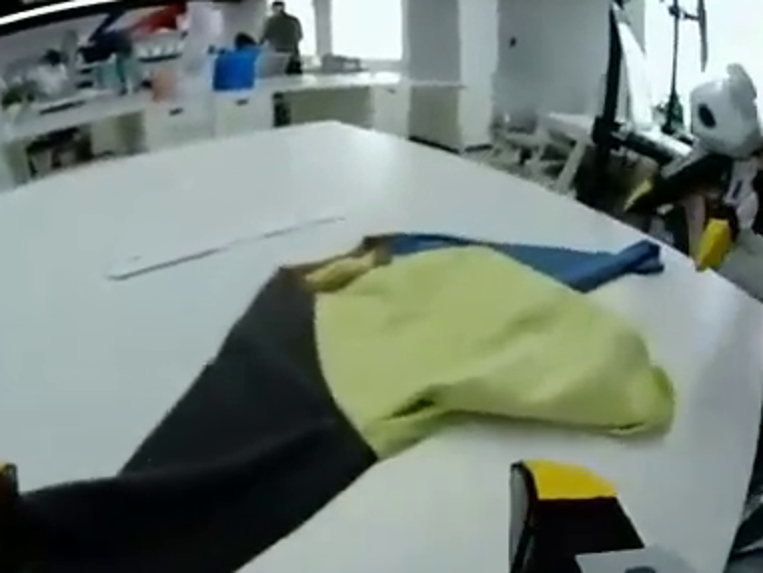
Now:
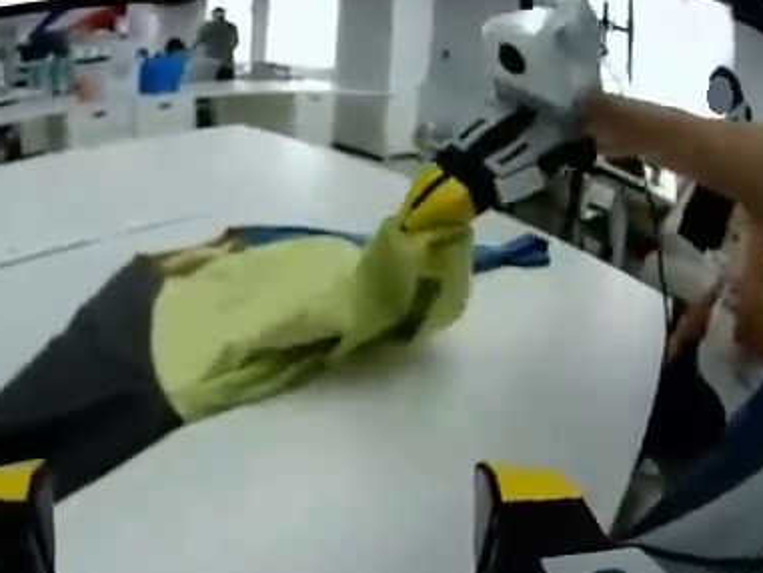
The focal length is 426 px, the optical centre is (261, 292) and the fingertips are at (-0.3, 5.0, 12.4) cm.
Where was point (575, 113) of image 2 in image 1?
[746, 155]
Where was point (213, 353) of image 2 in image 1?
[397, 379]
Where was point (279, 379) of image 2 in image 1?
[469, 405]
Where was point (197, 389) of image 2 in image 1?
[387, 420]
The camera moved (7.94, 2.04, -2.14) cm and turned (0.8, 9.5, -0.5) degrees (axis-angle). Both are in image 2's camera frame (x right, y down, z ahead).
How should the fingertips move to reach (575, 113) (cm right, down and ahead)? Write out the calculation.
Same point in image 1: (746, 155)
Lens distortion: too large to triangulate
Depth: about 19.6 cm
Right of the camera: about 19.8 cm
Down from the camera: about -11.3 cm
From the fingertips = (right, down, depth) - fingertips = (19.8, -11.3, 19.6) - (-0.3, 5.0, 12.4) = (20.1, -16.3, 7.2) cm
Between the fingers? no
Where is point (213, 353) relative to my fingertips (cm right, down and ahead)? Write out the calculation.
Same point in image 1: (397, 379)
Lens distortion: small
Without the rotation = (397, 379) rotated by (-0.8, -9.5, 0.5) degrees = (322, 383)
Parallax in x = 322 - 213 = 109 px
Pixels from centre = 322 - 261 = 61 px
Depth = (focal length * move right - pixels from centre * move ahead) / parallax = (426 * 7.94 - 61 * (-2.14)) / 109 = (3382.44 - (-130.54)) / 109 = 3512.98 / 109 = 32.2 cm
Right of the camera = (x - centre x) * depth / focal length = (213 - 261) * 32.2 / 426 = -3.6 cm
Down from the camera = (y - centre y) * depth / focal length = (353 - 292) * 32.2 / 426 = 4.6 cm
From the fingertips = (right, down, depth) - fingertips = (-3.6, 4.6, 32.2) - (-0.3, 5.0, 12.4) = (-3.3, -0.4, 19.8) cm
Between the fingers? no
